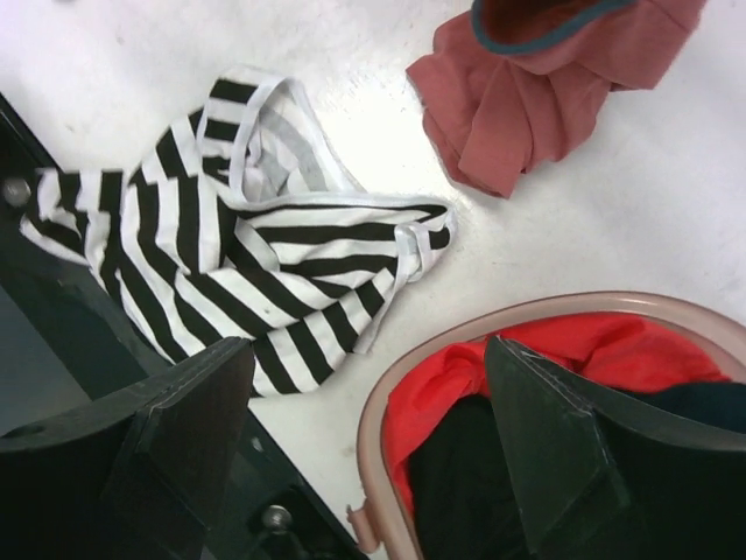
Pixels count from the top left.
In the photo, the red cloth at 620,350 is found to the right of the gripper.
From the fingertips, the distance to the black garment at 467,518 comes to 29.4 centimeters.
Moving straight along its axis, the tool tip reaches the level of the red cloth at 620,350 after 10.5 centimeters.
